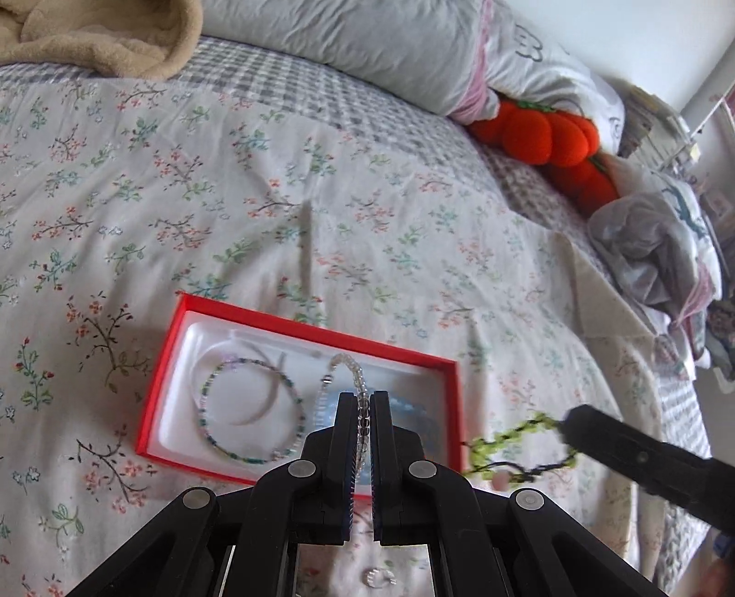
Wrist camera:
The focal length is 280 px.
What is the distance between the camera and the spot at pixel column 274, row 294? About 10.1 inches.
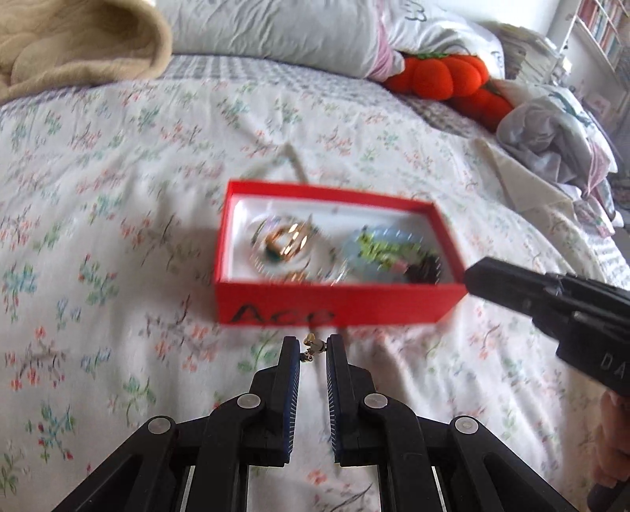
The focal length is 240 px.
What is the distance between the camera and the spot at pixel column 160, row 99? About 13.0 inches.
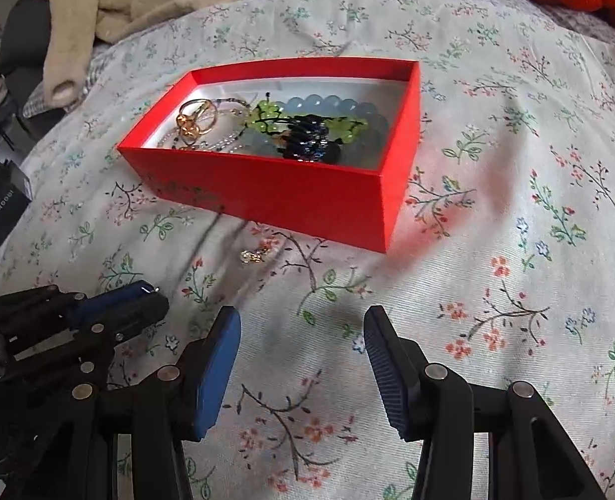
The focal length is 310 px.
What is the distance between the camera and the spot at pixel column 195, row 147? About 7.0 inches.
